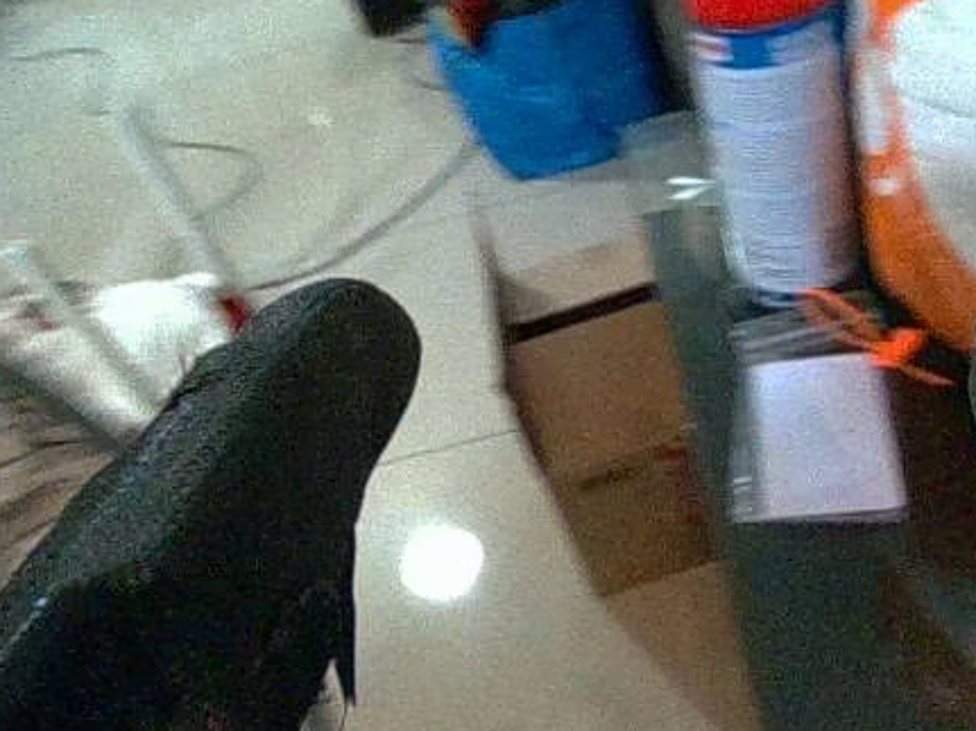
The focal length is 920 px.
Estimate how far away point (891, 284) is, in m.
0.404
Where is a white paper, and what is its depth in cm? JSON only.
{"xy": [825, 440], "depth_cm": 38.5}
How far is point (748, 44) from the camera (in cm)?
38.2
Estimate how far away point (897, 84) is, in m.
0.321
